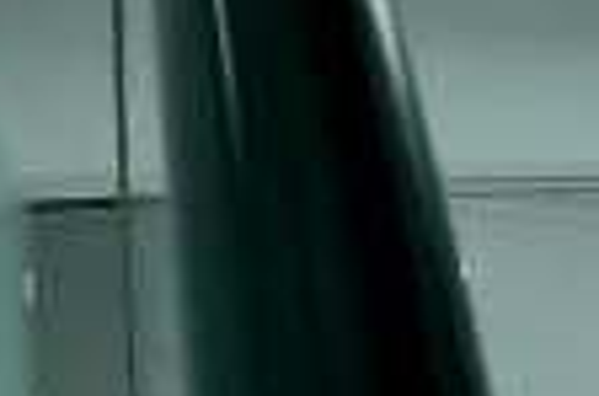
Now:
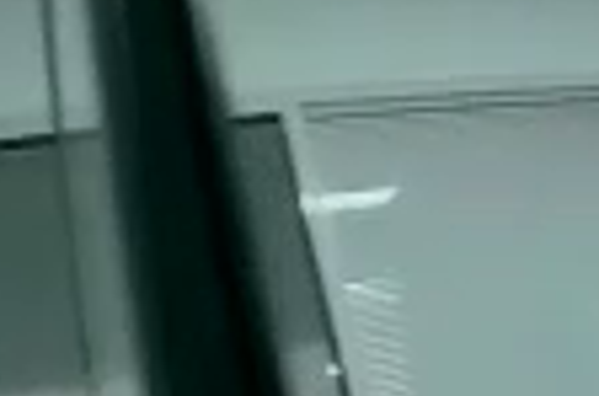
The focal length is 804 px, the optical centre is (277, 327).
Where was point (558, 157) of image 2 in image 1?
out of view
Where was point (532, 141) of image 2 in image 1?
out of view
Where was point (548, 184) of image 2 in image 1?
out of view
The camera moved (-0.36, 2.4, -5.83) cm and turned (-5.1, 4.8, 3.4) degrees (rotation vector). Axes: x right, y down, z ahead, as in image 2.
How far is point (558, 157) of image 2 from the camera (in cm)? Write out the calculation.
Match in image 1: out of view, so can't triangulate
Depth by eye ≈ 235.0 cm
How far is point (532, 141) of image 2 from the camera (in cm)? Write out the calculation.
Match in image 1: out of view, so can't triangulate
Depth by eye ≈ 234.6 cm
